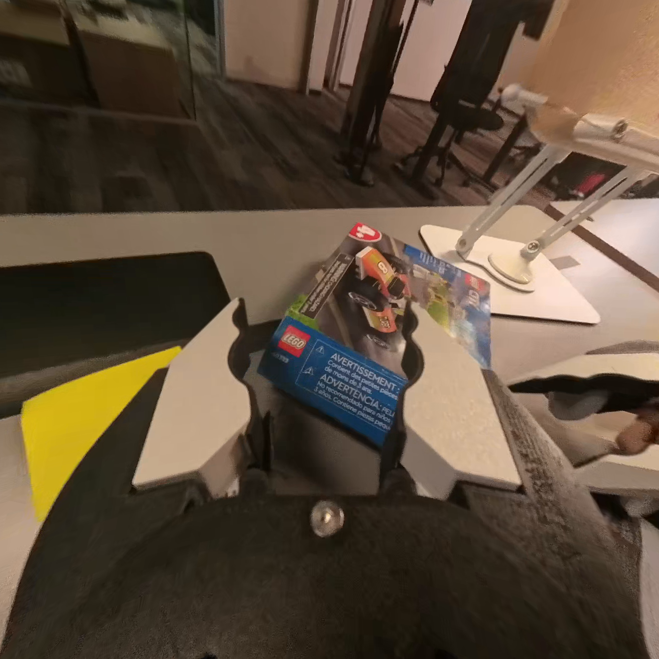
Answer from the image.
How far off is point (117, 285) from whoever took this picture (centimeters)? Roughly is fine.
~20 cm.
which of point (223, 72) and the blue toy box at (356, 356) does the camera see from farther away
Point (223, 72).
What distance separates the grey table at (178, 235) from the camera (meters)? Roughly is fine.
~0.25 m.
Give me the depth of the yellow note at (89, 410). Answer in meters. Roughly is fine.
~0.15 m.
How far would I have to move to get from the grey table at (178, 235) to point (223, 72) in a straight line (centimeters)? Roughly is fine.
~365 cm.
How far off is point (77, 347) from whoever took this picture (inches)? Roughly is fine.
~7 in.
